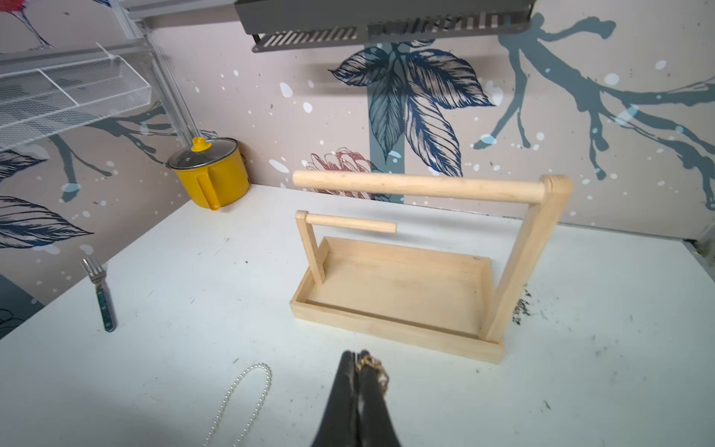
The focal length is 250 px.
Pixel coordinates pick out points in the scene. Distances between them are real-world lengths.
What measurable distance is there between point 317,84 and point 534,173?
1.624 feet

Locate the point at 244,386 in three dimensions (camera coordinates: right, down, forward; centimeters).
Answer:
(-15.3, 21.1, 34.3)

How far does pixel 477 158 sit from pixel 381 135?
8.46 inches

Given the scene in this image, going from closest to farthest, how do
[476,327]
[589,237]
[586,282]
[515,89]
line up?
1. [476,327]
2. [586,282]
3. [515,89]
4. [589,237]

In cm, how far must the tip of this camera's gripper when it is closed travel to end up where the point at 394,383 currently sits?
28.3

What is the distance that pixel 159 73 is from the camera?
25.28 inches

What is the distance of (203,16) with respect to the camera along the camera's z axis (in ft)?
1.82

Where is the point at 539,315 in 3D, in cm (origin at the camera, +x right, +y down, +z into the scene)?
(27.9, 13.3, 38.0)

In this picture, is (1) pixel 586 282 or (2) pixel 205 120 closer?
(1) pixel 586 282

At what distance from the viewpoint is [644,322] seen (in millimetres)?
356

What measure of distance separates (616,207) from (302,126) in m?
0.69

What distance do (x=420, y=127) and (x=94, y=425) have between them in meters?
0.68

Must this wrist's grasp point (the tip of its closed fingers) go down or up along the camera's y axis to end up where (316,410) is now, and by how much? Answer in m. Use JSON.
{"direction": "down", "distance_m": 0.172}

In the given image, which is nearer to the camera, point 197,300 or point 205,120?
point 197,300

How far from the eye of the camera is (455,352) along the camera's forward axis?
0.34 meters

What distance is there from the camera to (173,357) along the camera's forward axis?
0.38 m

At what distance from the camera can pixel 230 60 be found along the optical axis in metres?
0.59

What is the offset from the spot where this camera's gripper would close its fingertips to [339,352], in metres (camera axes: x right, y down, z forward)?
(-0.024, 0.129, 0.271)

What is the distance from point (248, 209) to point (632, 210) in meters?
0.84

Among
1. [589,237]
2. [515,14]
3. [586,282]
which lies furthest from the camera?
[589,237]

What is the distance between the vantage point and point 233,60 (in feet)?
1.95

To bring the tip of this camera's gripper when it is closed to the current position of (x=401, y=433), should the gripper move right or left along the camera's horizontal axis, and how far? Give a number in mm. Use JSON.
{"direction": "right", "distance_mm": 52}

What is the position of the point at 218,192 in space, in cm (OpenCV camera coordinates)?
(-35.2, -6.9, 64.2)

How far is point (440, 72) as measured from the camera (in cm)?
47.3

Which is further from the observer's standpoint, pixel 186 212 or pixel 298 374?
pixel 186 212

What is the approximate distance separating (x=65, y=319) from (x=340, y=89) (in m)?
0.67

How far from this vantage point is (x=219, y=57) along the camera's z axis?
59.9 centimetres
